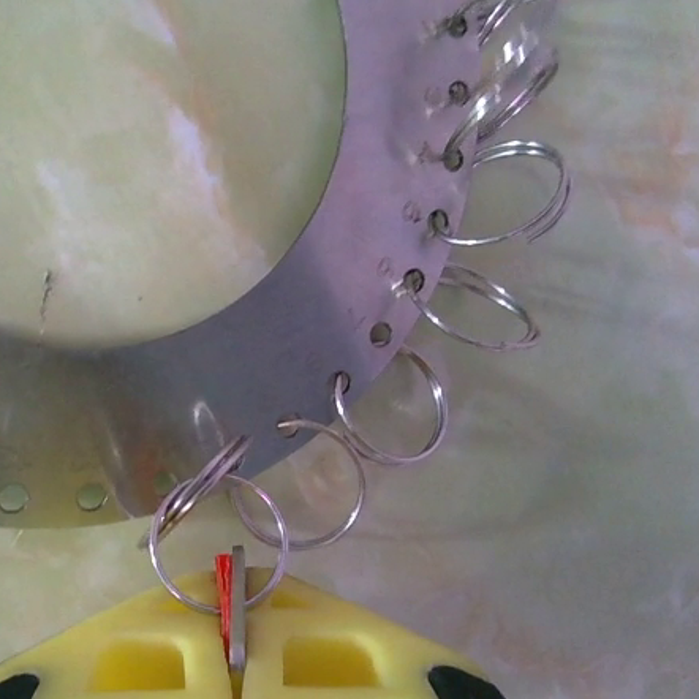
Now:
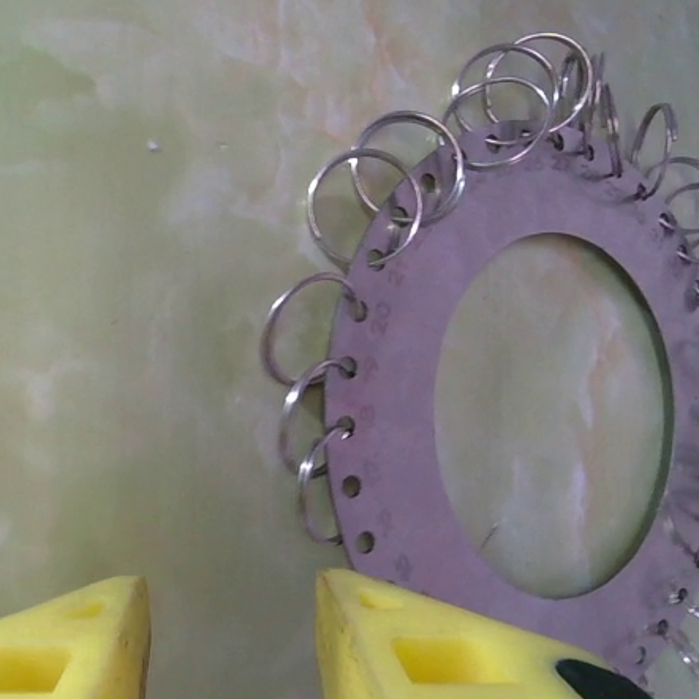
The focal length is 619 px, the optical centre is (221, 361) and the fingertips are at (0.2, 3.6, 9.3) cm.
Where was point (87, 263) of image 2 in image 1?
out of view
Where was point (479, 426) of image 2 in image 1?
out of view
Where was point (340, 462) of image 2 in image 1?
out of view
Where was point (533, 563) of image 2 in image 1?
[152, 293]
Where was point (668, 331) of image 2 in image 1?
out of view
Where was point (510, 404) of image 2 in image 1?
out of view
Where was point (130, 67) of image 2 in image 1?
out of view
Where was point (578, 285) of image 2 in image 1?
out of view
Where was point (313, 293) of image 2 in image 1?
out of view
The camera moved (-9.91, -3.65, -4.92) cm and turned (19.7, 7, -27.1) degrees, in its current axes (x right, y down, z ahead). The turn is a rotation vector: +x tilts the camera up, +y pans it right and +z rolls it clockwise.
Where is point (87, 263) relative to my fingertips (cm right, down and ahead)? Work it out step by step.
Same point in image 1: out of view, so can't triangulate
Depth ≈ 10.6 cm
Right of the camera = (x - centre x) · depth / focal length = (87 - 221) · 10.6 / 619 = -2.3 cm
Down from the camera = (y - centre y) · depth / focal length = (263 - 361) · 10.6 / 619 = -1.7 cm
From the fingertips = (right, down, depth) - fingertips = (-2.3, -1.7, 10.6) - (0.2, 3.6, 9.3) = (-2.5, -5.3, 1.3) cm
Between the fingers? no
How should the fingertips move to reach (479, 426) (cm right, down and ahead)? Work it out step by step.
Same point in image 1: out of view, so can't triangulate
Depth ≈ 14.1 cm
Right of the camera = (x - centre x) · depth / focal length = (479 - 221) · 14.1 / 619 = 5.9 cm
Down from the camera = (y - centre y) · depth / focal length = (426 - 361) · 14.1 / 619 = 1.5 cm
From the fingertips = (right, down, depth) - fingertips = (5.9, 1.5, 14.1) - (0.2, 3.6, 9.3) = (5.7, -2.1, 4.8) cm
Between the fingers? no
